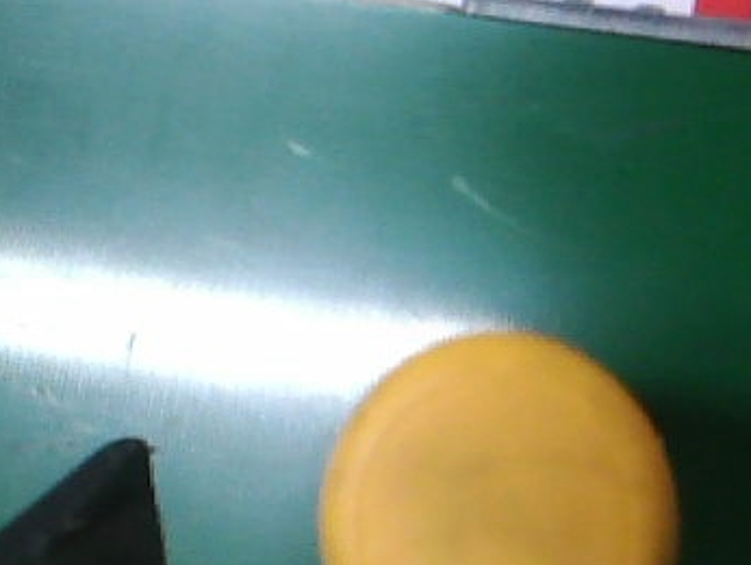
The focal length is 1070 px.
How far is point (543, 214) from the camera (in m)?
0.190
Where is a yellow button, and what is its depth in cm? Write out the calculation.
Position in the image: (500, 503)
Edges: (320, 528), (676, 528)
Size in pixels = 676 - 320 = 356 px
Actual size ≈ 3.8 cm
Depth = focal length × actual size / size in pixels = 1070 × 3.8 / 356 = 11.4 cm
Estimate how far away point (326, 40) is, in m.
0.199
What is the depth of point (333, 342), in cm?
18.9
